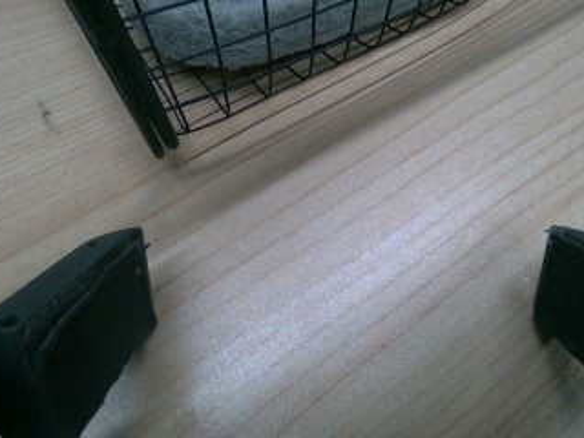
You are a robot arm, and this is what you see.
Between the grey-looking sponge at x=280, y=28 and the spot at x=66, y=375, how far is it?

The distance is about 10.6 centimeters.

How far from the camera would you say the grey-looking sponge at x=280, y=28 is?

Estimated at 12.0 centimeters.

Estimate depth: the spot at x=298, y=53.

13.5 centimeters.

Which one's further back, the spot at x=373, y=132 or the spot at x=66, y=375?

The spot at x=373, y=132 is the farther one.

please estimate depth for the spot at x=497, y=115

That's 12.5 centimeters.

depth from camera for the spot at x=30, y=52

The camera is 14.3 centimeters from the spot at x=30, y=52.

